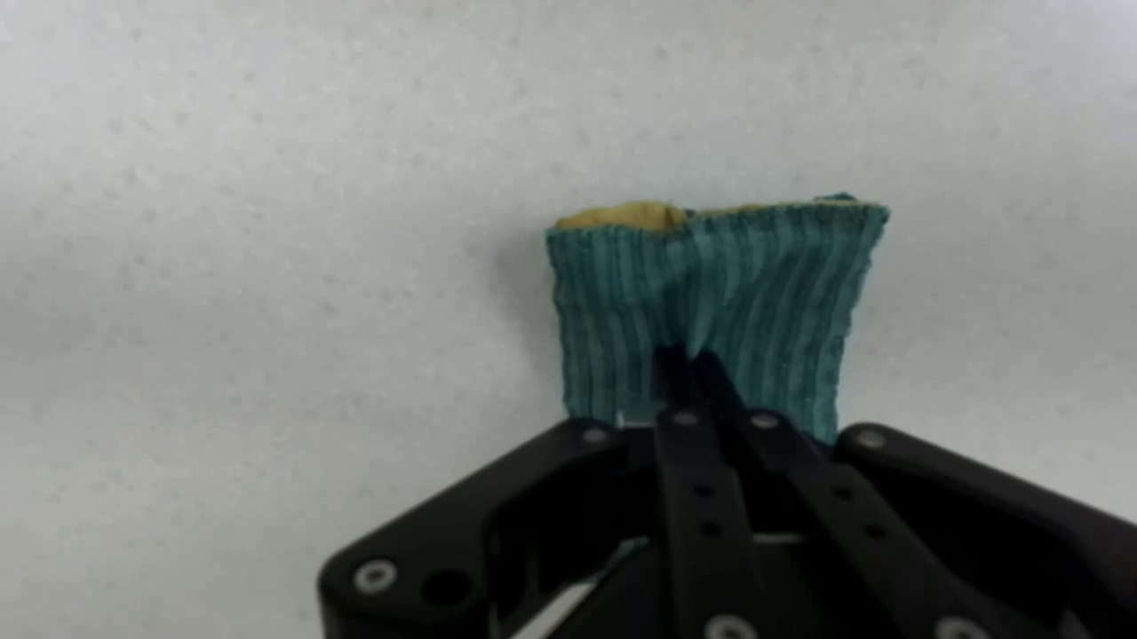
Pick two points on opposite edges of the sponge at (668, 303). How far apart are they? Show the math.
Real size ≈ 7.3 cm
Endpoints: (552, 294), (850, 319)
Size in the image = sqrt((850 - 552)^2 + (319 - 294)^2) = 299 px
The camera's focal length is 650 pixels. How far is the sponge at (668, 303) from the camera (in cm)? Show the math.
Depth = focal length * real size / size in the image = 650 * 7.3 / 299 = 15.9 cm
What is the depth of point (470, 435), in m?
0.195
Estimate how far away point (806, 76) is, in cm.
16.7
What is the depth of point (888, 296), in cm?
18.0
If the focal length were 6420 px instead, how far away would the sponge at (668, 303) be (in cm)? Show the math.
Depth = focal length * real size / size in the image = 6420 * 7.3 / 299 = 156.7 cm
